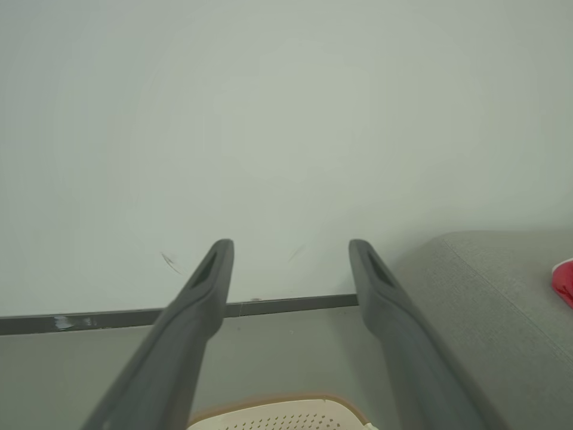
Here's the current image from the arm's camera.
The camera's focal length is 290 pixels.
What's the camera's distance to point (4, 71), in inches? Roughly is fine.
13
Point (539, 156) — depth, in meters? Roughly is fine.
0.67
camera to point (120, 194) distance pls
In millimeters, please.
471
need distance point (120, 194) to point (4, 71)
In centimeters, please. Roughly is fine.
21
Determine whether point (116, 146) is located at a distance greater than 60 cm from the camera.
nope
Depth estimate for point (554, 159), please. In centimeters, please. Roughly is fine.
69
